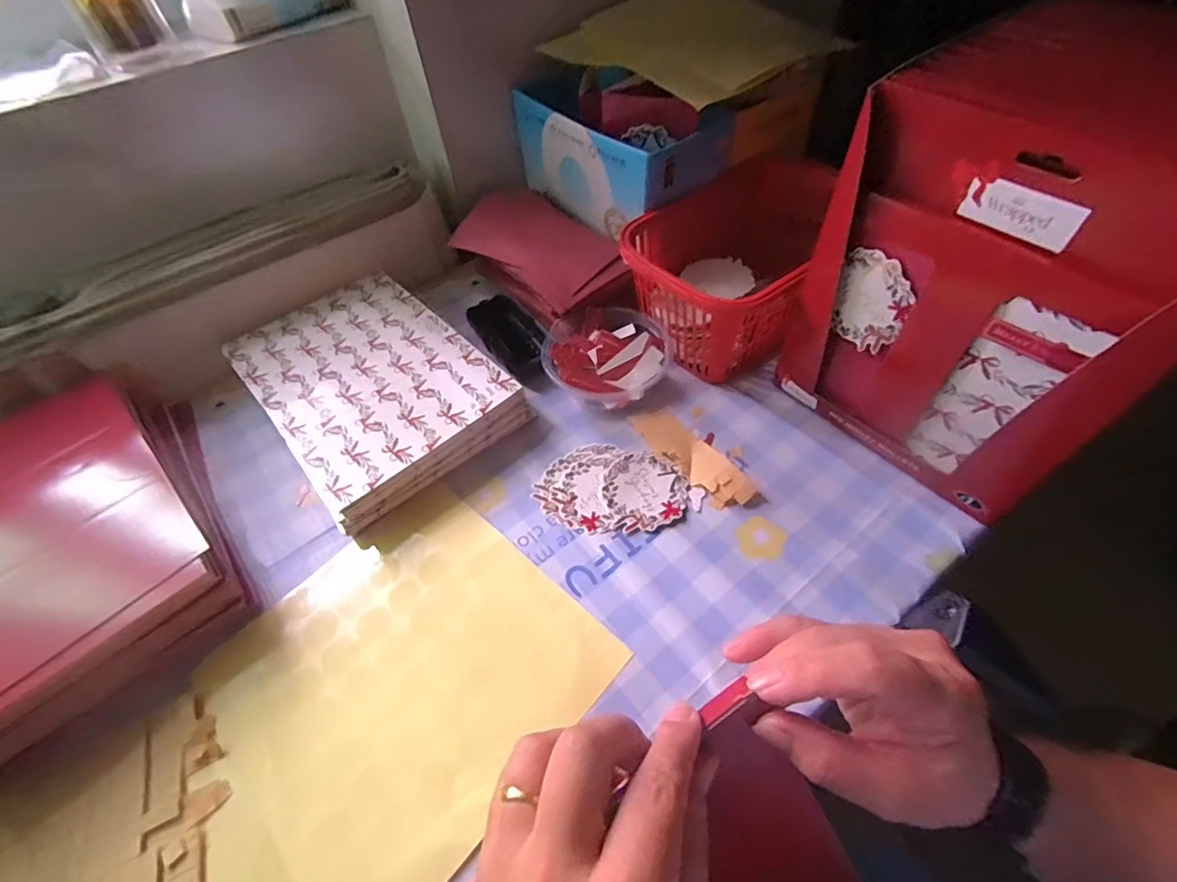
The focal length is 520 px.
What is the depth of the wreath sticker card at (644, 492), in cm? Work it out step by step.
Opposite edges: (600, 492), (689, 492)
Physical size ≈ 7.2 cm
Apparent size = 689 − 600 = 89 px
Distance = focal length × physical size ÷ apparent size = 520 × 7.2 ÷ 89 = 42.1 cm
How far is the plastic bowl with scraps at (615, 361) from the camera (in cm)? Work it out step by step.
Opposite edges: (540, 358), (672, 358)
Physical size ≈ 12.3 cm
Apparent size = 672 − 540 = 132 px
Distance = focal length × physical size ÷ apparent size = 520 × 12.3 ÷ 132 = 48.5 cm
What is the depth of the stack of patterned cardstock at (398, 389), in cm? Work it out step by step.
Opposite edges: (317, 496), (509, 373)
Physical size ≈ 21.6 cm
Apparent size = √((509 − 317)² + (496 − 373)²) = 228 px
Distance = focal length × physical size ÷ apparent size = 520 × 21.6 ÷ 228 = 49.3 cm
